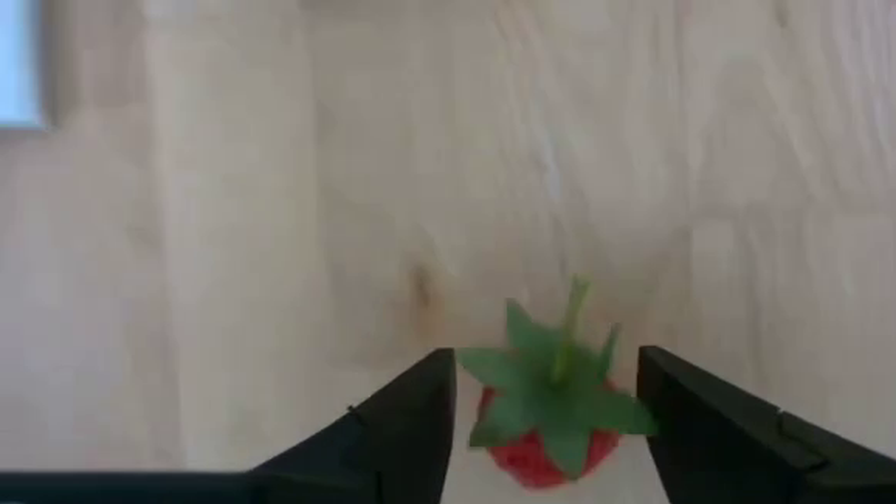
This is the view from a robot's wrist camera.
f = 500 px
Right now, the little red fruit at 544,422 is 0.5 in from the gripper tips.
